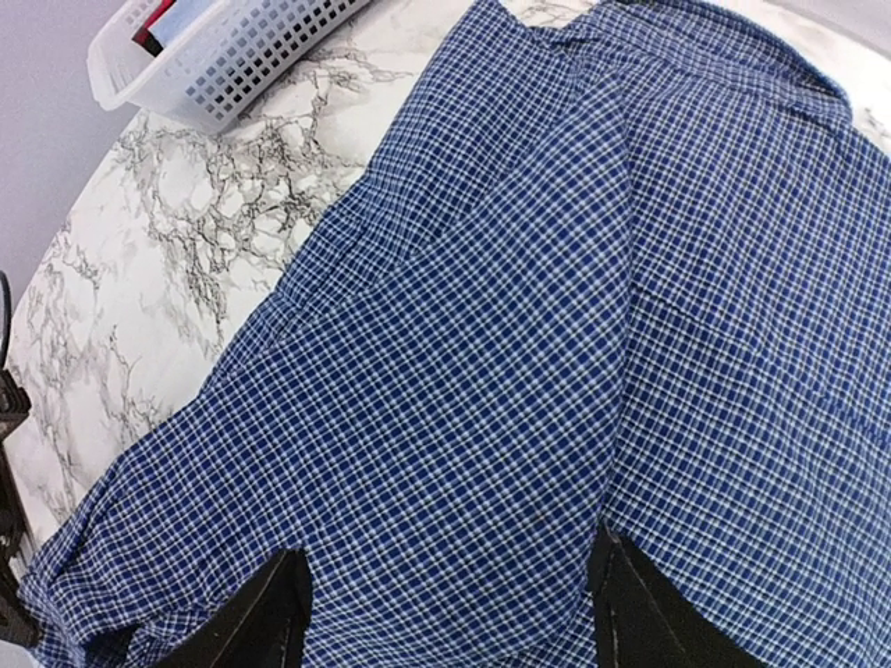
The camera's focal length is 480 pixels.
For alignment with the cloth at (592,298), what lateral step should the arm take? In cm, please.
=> 6.6 cm to the right.
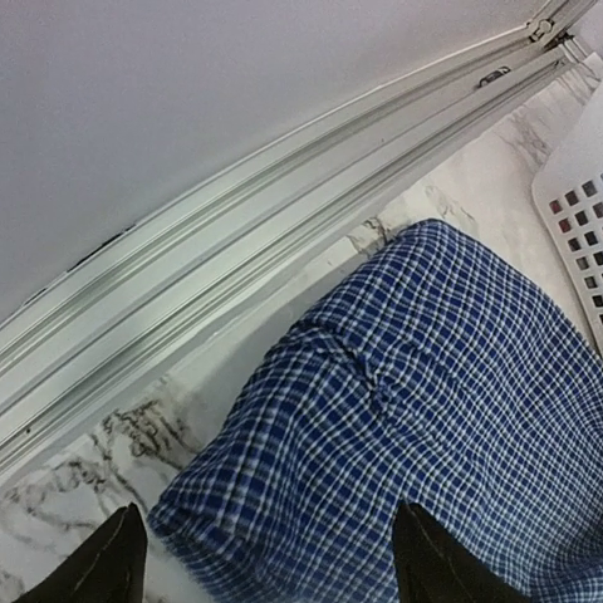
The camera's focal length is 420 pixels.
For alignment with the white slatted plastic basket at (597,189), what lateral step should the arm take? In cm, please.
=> 14.0 cm to the right.
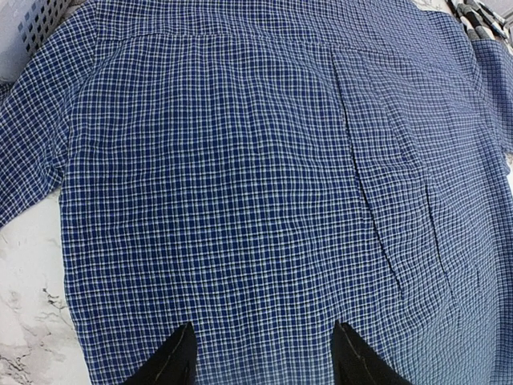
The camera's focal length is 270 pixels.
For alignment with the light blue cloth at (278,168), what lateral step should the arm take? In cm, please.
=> 1.1 cm to the right.
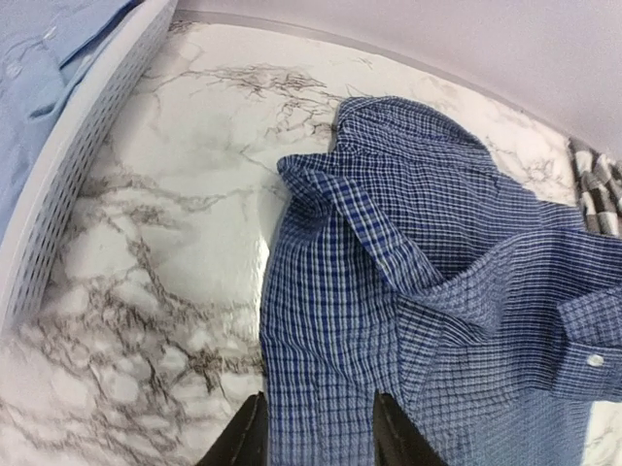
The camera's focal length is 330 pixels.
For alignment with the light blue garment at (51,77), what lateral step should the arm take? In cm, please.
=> 19.2 cm to the left.
